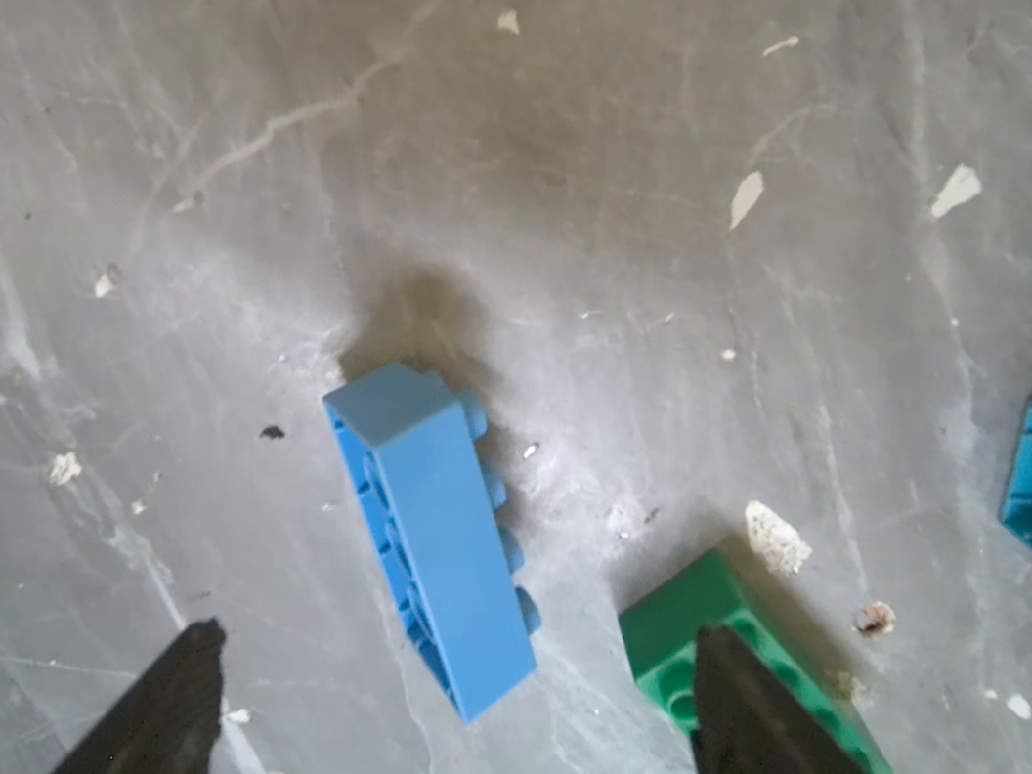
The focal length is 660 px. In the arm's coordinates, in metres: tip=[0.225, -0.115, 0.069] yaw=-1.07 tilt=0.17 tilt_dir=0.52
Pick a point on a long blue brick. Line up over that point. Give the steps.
Long blue brick: at (434, 535)
Going straight down, the gripper lands at: (446, 519)
Gap right in the picture ≈ -0.002 m
Gap up in the picture ≈ -0.002 m
Picture right, in the arm's axes = (cos(yaw), sin(yaw)) = (cos(-1.07), sin(-1.07)) = (0.480, -0.877)
Picture up, in the arm's axes = (-sin(yaw), cos(yaw)) = (0.877, 0.480)
Move = gap right * picture right + gap up * picture up = -0.002 * (0.480, -0.877) + (-0.002) * (0.877, 0.480) = (-0.003, 0.001) m
New position = tip + move = (0.225, -0.115) + (-0.003, 0.001) = (0.222, -0.114) m
Length of the move = sqrt((-0.003)^2 + 0.001^2) = 0.003 m
Already lined up (within 0.02 m)? 0.003 < 0.02, so yes
